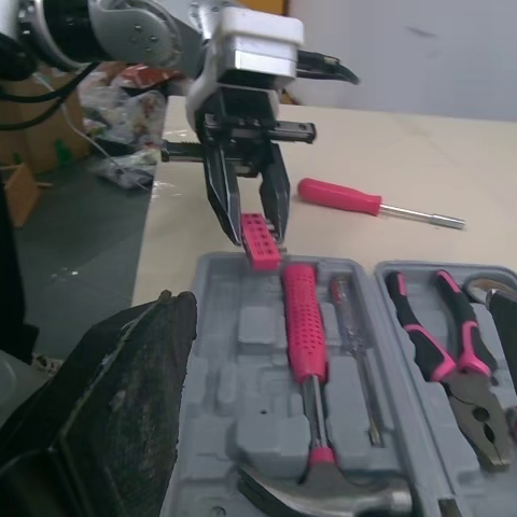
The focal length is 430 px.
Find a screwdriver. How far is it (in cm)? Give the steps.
Position in the image: (313, 191)
Edges: (299, 187), (462, 228)
Size in pixels = √((462 - 299)² + (228 - 187)²) = 168 px
Actual size ≈ 16.7 cm
Distance = focal length · actual size / size in pixels = 430 · 16.7 / 168 = 42.7 cm
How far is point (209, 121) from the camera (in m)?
0.262
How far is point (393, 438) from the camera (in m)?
0.204
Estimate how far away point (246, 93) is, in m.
0.262
